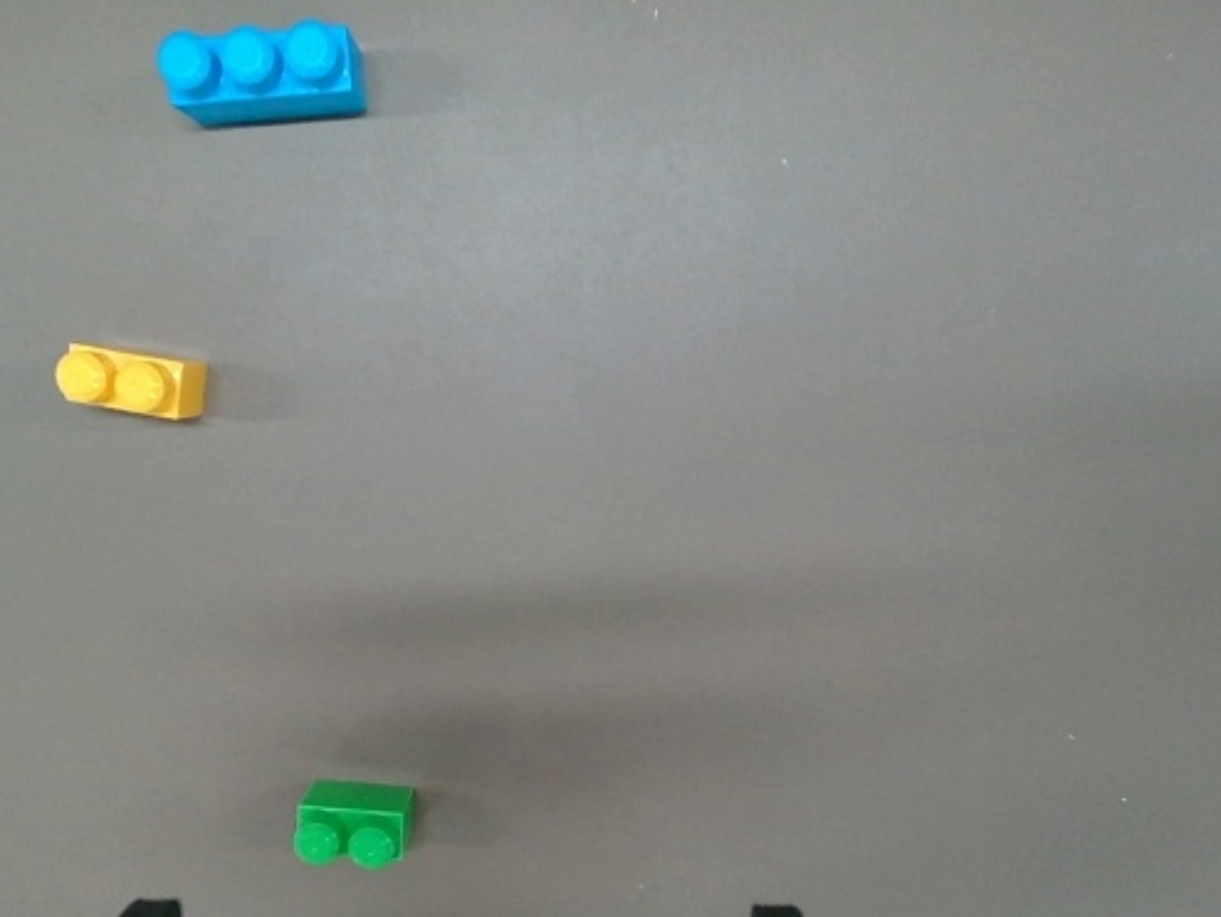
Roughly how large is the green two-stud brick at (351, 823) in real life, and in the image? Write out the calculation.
Physical span: about 6.7 cm
Opposite edges: (296, 819), (412, 829)
Span in the image = sqrt((412 - 296)^2 + (829 - 819)^2) = 116 px
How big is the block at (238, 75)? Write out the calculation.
Physical span: about 9.9 cm
Opposite edges: (163, 82), (362, 64)
Span in the image = sqrt((362 - 163)^2 + (82 - 64)^2) = 200 px
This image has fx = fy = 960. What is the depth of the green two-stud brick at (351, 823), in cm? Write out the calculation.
Distance = focal length * physical span / span in the image = 960 * 6.7 / 116 = 55.4 cm
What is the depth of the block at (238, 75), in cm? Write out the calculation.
Distance = focal length * physical span / span in the image = 960 * 9.9 / 200 = 47.5 cm
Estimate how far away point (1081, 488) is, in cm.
54.8
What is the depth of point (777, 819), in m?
0.59
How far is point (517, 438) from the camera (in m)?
0.55
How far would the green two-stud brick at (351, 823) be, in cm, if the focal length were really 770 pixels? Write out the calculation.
Distance = focal length * physical span / span in the image = 770 * 6.7 / 116 = 44.5 cm
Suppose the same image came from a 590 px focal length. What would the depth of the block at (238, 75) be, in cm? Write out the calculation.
Distance = focal length * physical span / span in the image = 590 * 9.9 / 200 = 29.2 cm
